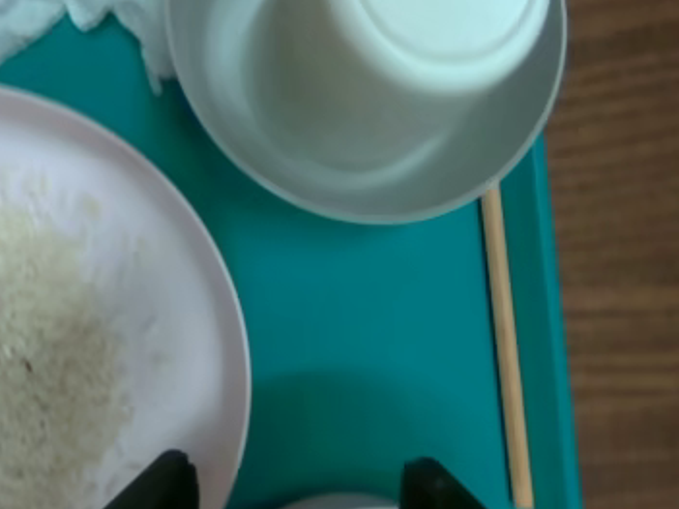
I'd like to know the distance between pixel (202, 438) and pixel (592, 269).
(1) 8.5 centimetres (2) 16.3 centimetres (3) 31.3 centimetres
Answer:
(2)
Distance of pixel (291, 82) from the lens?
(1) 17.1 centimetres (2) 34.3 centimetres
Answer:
(1)
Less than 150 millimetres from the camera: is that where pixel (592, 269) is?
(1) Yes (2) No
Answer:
(2)
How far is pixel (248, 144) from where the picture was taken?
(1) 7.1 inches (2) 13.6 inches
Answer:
(1)
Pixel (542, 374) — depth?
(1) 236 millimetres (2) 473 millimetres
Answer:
(1)
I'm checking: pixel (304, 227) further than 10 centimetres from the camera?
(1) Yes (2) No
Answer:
(1)
